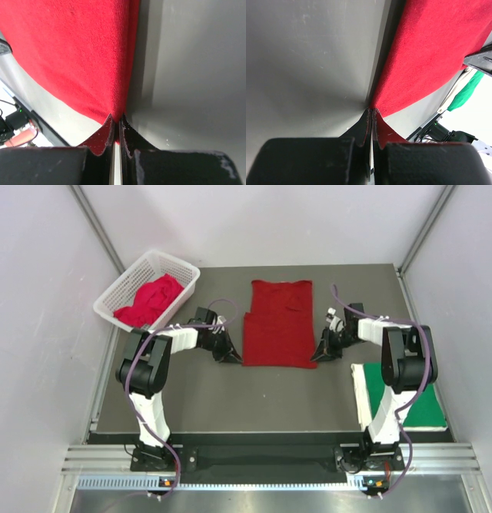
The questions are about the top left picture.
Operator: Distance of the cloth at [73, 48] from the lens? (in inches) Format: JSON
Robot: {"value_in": 5.7}
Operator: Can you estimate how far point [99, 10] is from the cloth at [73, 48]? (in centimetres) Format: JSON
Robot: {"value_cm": 5.7}
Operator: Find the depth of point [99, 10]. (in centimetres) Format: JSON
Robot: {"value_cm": 9.8}
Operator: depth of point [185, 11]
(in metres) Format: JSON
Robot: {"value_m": 0.071}
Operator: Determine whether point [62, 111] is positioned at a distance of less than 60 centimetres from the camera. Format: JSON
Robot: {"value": true}
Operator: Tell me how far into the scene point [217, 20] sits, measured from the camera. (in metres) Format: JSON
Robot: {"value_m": 0.065}
